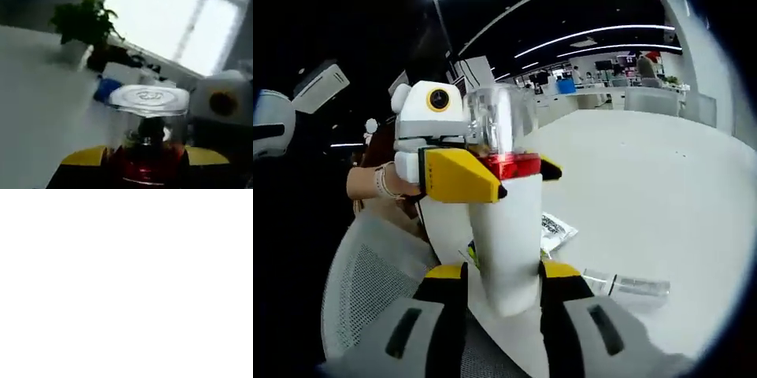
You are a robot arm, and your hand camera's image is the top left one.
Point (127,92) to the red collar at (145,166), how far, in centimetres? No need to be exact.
4cm
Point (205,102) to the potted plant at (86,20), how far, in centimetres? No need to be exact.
82cm
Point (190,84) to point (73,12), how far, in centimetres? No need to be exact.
165cm
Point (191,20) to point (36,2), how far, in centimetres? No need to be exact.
216cm
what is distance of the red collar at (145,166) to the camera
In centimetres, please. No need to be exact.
9cm
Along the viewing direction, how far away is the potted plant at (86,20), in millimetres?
861mm
